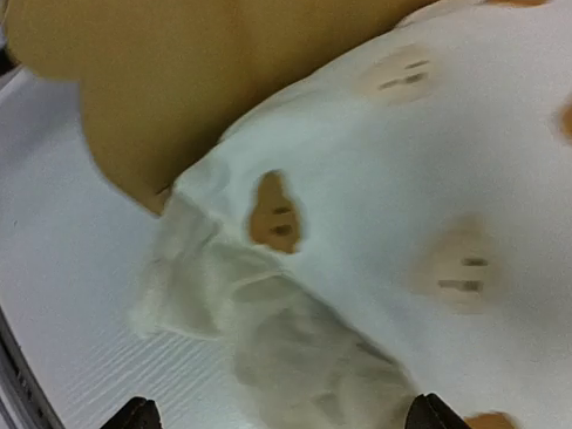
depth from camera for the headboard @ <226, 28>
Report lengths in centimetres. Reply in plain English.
16.4 centimeters from the camera.
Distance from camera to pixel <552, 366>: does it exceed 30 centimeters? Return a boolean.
false
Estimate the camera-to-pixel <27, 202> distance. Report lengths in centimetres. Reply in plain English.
Roughly 34.9 centimeters.
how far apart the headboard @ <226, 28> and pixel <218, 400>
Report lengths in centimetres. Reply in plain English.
Roughly 25.1 centimeters.
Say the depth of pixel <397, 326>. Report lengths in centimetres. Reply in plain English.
Pixel <397, 326> sits about 16.2 centimeters away.
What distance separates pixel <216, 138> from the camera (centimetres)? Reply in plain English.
22.2 centimeters.
